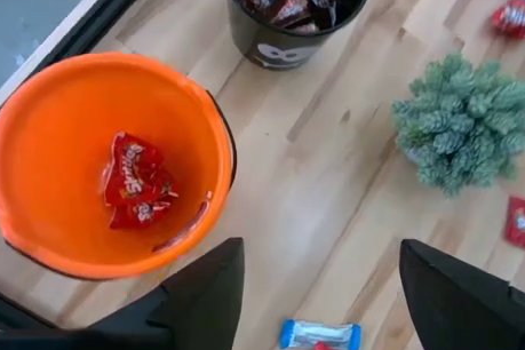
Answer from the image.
Which direction, right or left, would a robot push the orange bucket seen at (102, 94) to get it to the black bucket seen at (278, 48)?
Answer:
right
do the fingertips overshoot the black bucket seen at (278, 48) when the gripper goes 23 inches forward?
Answer:
yes
Should the gripper move down or up in the image to line up with the black bucket seen at (278, 48)?
Answer:
up
